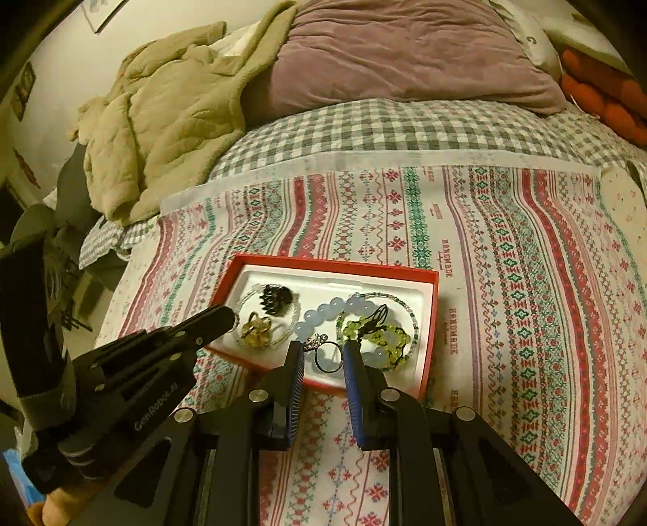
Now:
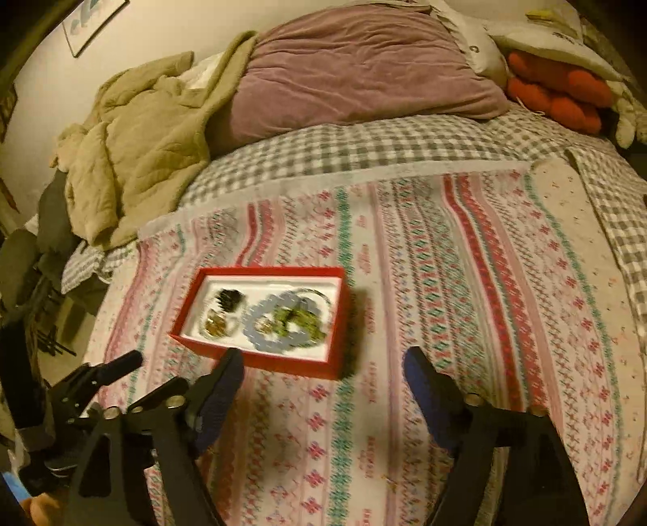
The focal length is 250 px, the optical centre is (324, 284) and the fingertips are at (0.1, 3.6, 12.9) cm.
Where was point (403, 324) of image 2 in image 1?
[491, 345]
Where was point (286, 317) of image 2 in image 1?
[358, 331]
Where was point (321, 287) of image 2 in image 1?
[400, 292]
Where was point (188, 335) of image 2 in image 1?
[218, 340]
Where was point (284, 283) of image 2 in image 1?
[350, 282]
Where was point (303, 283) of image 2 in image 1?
[375, 285]
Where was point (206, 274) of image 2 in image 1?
[245, 263]
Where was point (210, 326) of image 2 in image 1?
[249, 334]
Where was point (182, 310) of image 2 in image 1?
[211, 305]
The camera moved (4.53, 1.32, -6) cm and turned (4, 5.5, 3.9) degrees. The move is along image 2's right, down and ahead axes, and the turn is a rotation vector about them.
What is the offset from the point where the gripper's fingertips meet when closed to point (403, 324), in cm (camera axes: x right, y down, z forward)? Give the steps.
Same point in image 1: (491, 345)
Lens distortion: too large to triangulate
Estimated depth ≈ 23.5 cm
Right of the camera ≈ 7.8 cm
Down from the camera ≈ 4.0 cm
Offset = (right, down, depth) − fingertips = (7.8, 4.0, 23.5) − (0.1, 3.6, 12.9) = (7.7, 0.4, 10.6) cm
Would closing now pinch that exact spot? no
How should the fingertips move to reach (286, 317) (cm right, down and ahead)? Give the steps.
Same point in image 1: (358, 331)
Lens distortion: small
Corrected for the turn = (358, 331) rotated by (-4, -5.5, -3.9) degrees = (338, 347)
Shift in x = 338 − 286 = 52 px
Pixels from centre = 338 − 324 = 14 px
Depth = (focal length × move right − pixels from centre × move ahead) ÷ shift = (250 × 4.53 − 14 × (-6)) ÷ 52 = (1132.5 − (-84)) ÷ 52 = 1216.5 ÷ 52 = 23.4 cm
Right of the camera = (x − centre x) × depth ÷ focal length = (286 − 324) × 23.4 ÷ 250 = -3.6 cm
Down from the camera = (y − centre y) × depth ÷ focal length = (317 − 284) × 23.4 ÷ 250 = 3.1 cm
Offset = (right, down, depth) − fingertips = (-3.6, 3.1, 23.4) − (0.1, 3.6, 12.9) = (-3.7, -0.5, 10.5) cm
Would closing now pinch that exact spot? no
